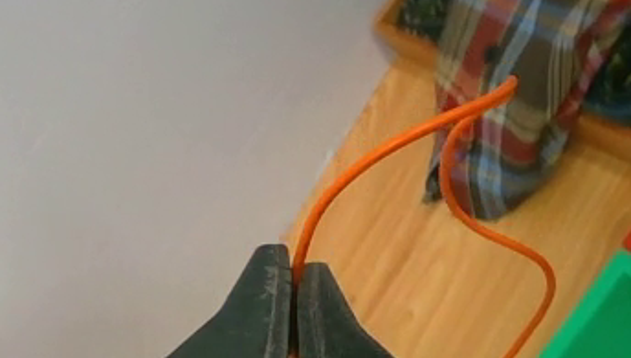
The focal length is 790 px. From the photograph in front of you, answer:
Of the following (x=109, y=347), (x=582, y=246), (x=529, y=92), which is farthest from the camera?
(x=109, y=347)

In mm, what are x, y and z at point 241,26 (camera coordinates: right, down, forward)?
(-55, -111, 579)

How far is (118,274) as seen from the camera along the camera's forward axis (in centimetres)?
58.4

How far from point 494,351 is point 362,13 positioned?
0.944 ft

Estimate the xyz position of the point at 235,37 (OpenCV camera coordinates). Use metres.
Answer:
(-0.059, -0.103, 0.578)

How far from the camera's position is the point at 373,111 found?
0.674m

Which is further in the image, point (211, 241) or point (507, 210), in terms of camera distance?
point (211, 241)

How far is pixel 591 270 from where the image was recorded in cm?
50.7

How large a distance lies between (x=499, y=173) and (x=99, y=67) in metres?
0.274

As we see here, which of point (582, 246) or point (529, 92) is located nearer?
point (529, 92)

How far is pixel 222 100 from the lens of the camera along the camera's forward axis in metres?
0.590

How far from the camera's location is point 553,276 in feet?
1.683

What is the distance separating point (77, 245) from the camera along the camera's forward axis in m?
0.555

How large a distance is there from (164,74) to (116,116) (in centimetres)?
4.5

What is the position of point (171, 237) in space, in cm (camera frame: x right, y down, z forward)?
(-11.0, 4.5, 60.3)

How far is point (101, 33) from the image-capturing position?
1.681 feet

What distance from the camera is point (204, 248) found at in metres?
0.626

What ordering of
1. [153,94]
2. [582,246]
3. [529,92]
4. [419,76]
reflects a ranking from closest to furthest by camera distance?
[529,92] → [582,246] → [153,94] → [419,76]

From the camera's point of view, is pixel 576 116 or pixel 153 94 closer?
pixel 576 116

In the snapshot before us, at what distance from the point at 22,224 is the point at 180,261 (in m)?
0.134

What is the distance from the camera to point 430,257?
582 mm

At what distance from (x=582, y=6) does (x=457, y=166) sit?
15.6 centimetres

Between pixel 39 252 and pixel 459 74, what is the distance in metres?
0.315
